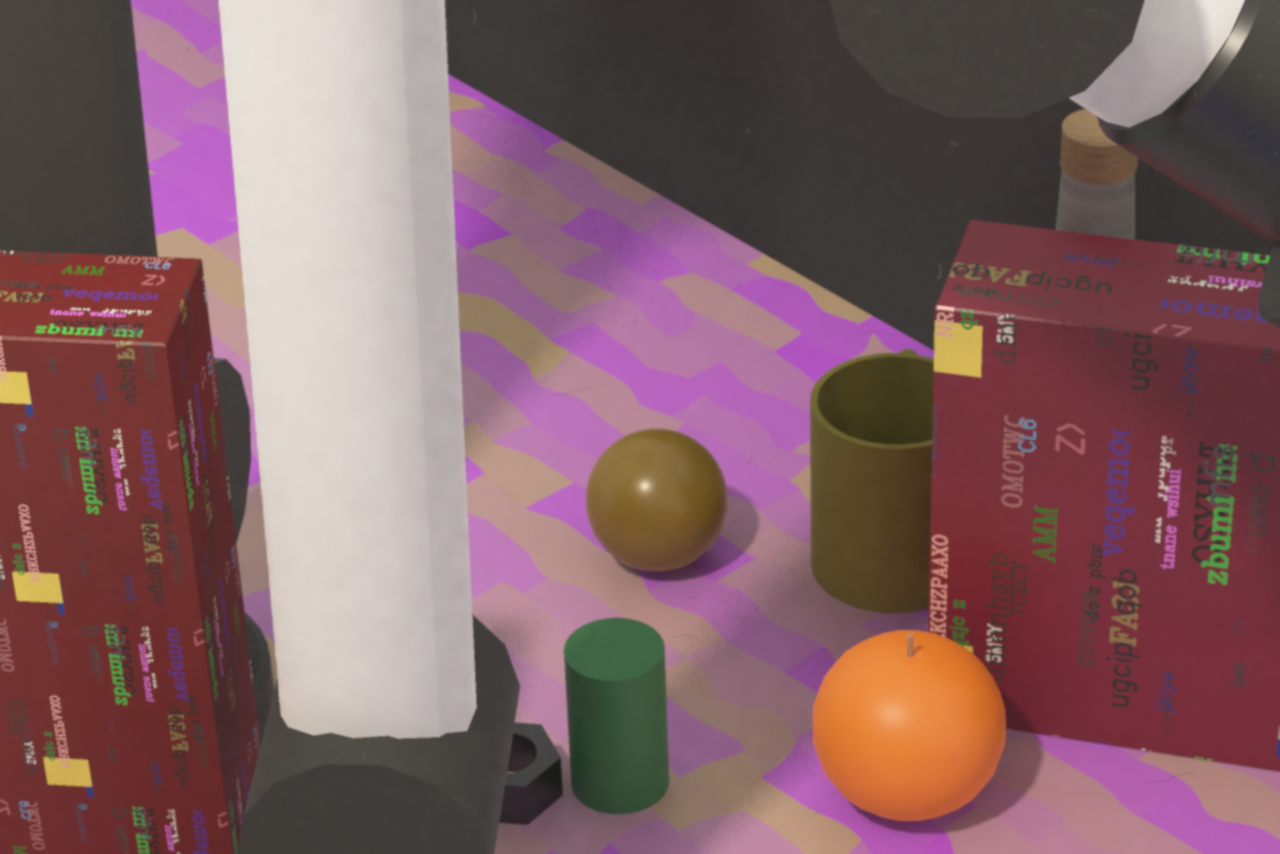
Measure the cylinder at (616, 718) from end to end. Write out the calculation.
True size: about 7.9 cm
Edges: (613, 618), (620, 814)
Size in the image = sqrt((620 - 613)^2 + (814 - 618)^2) = 196 px
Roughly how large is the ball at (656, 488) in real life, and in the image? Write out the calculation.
True size: about 6.1 cm
Edges: (656, 428), (656, 570)
Size in the image = 570 - 428 = 142 px
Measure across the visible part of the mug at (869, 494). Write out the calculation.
True size: about 11.0 cm
Edges: (867, 610), (872, 354)
Size in the image = sqrt((872 - 867)^2 + (610 - 354)^2) = 256 px
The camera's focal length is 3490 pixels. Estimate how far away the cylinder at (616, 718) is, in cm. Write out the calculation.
Distance from the camera = focal length * true size / size in the image = 3490 * 7.9 / 196 = 140.7 cm
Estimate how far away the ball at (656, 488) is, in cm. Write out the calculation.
Distance from the camera = focal length * true size / size in the image = 3490 * 6.1 / 142 = 149.9 cm
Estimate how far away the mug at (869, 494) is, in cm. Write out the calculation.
Distance from the camera = focal length * true size / size in the image = 3490 * 11.0 / 256 = 150.0 cm
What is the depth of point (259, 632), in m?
1.440
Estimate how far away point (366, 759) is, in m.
1.159
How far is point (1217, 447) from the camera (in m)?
1.318
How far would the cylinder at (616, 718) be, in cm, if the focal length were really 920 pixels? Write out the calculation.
Distance from the camera = focal length * true size / size in the image = 920 * 7.9 / 196 = 37.1 cm
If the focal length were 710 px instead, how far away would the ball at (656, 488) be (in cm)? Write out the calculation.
Distance from the camera = focal length * true size / size in the image = 710 * 6.1 / 142 = 30.5 cm
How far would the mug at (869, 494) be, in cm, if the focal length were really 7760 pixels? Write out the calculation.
Distance from the camera = focal length * true size / size in the image = 7760 * 11.0 / 256 = 333.4 cm
